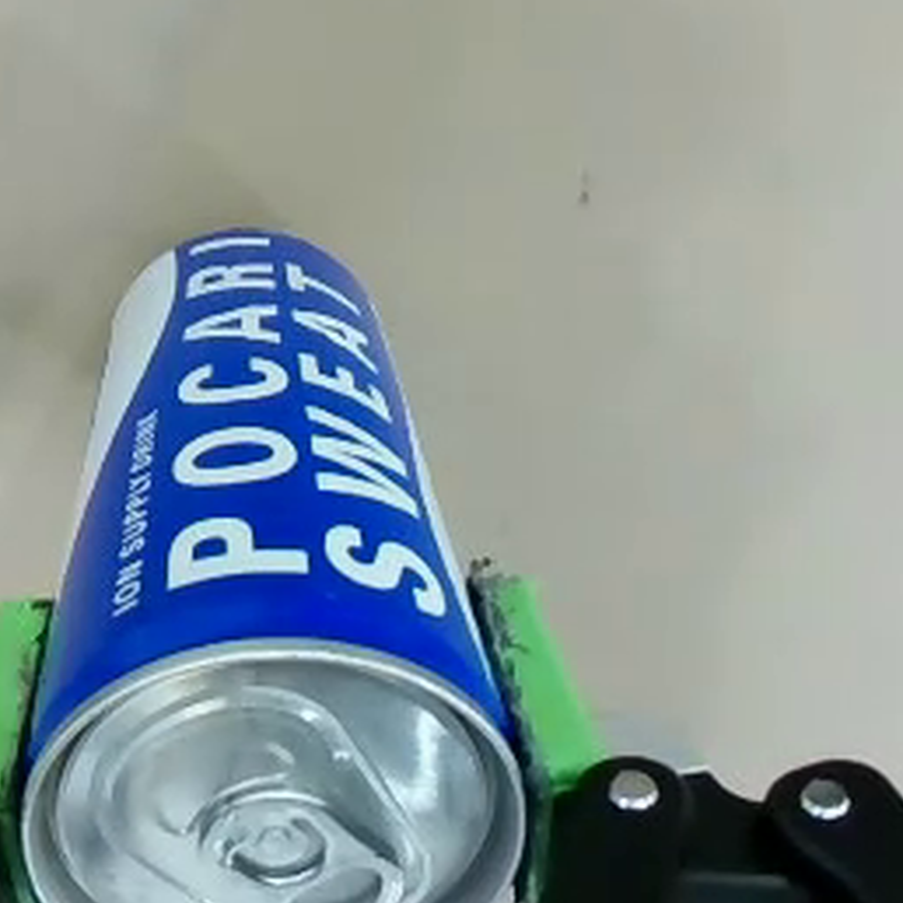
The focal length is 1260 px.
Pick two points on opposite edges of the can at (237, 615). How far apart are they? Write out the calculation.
Real size ~ 4.4 cm
Edge pixels: (61, 597), (482, 641)
Size in the image = sqrt((482 - 61)**2 + (641 - 597)**2) = 423 px
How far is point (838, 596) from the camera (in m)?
0.300
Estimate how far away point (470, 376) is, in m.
0.267
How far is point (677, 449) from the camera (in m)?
0.279
